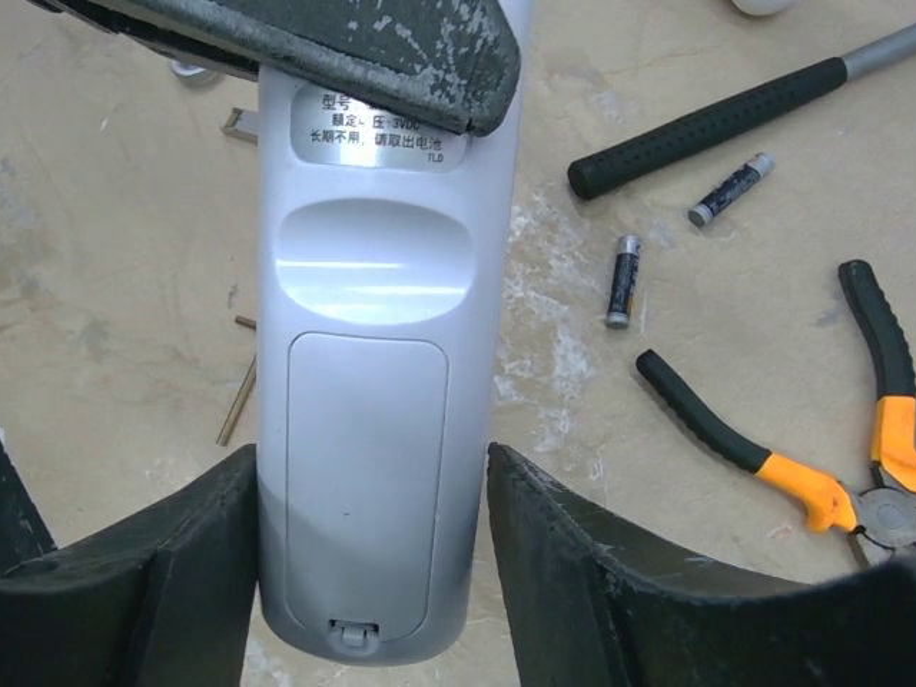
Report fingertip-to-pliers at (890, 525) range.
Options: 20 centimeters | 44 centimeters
20 centimeters

